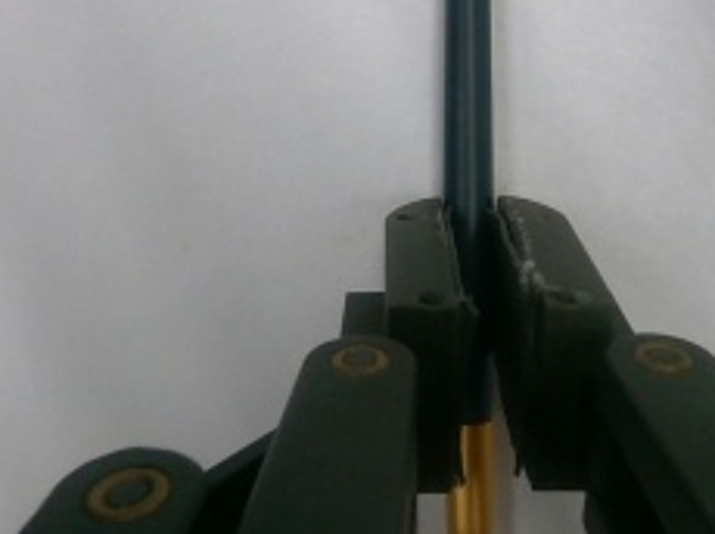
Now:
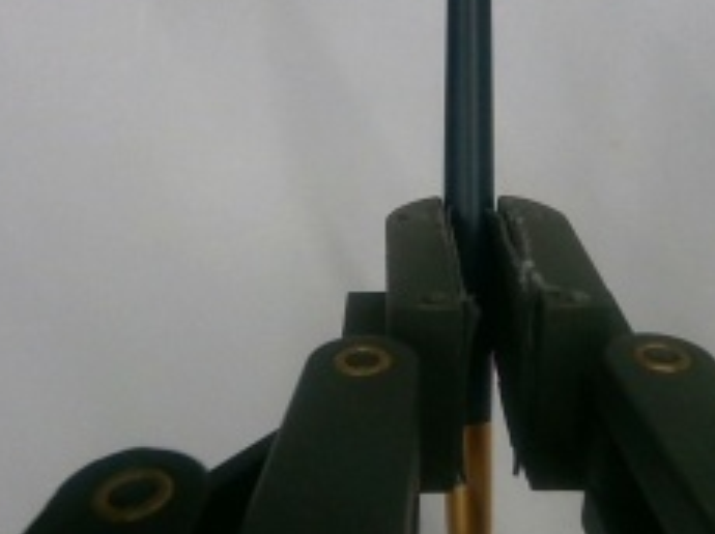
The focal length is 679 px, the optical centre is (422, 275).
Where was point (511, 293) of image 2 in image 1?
on the gripper
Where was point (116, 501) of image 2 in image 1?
on the gripper
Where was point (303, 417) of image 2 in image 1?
on the gripper
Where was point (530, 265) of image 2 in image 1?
on the gripper
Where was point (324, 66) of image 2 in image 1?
out of view
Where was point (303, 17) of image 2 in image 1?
out of view
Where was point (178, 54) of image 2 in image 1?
out of view
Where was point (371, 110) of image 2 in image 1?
out of view
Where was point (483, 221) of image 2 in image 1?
on the gripper
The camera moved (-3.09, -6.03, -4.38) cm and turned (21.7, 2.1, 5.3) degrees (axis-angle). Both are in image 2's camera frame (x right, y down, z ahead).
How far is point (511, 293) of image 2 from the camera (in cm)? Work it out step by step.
Match in image 1: it moves with the camera, so can't triangulate
Depth: about 8.6 cm
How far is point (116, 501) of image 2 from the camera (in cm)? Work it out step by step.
Match in image 1: it moves with the camera, so can't triangulate
Depth: about 5.8 cm
